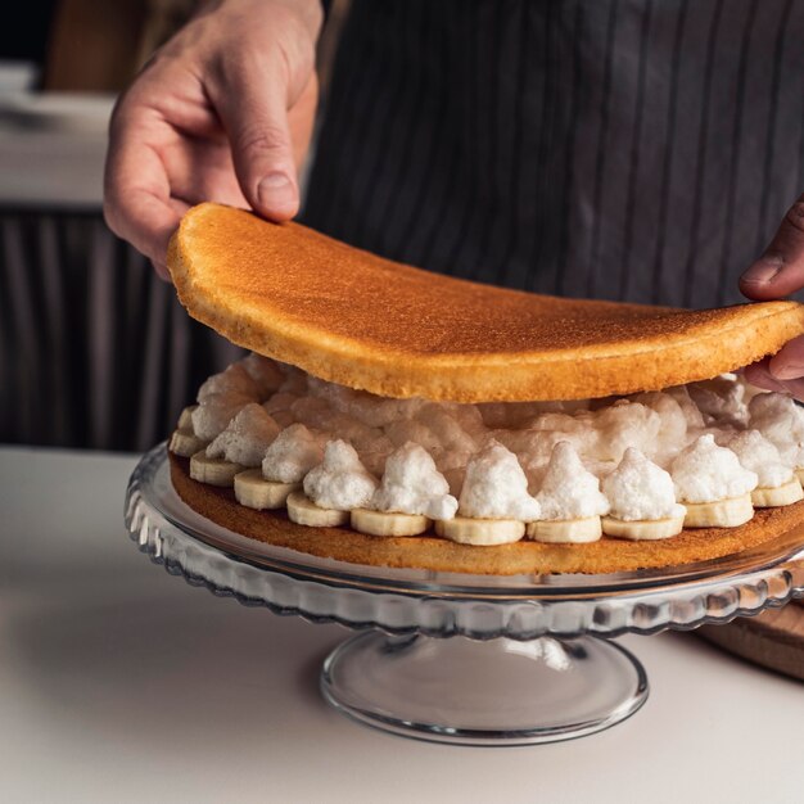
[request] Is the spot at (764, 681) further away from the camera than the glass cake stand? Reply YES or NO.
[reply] YES
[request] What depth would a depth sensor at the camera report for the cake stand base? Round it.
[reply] Around 35 in.
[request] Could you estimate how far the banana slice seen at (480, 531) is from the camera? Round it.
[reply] Roughly 31 in.
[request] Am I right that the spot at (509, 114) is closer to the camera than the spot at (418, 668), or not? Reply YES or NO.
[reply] NO
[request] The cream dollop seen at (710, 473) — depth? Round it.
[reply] Its depth is about 32 in.
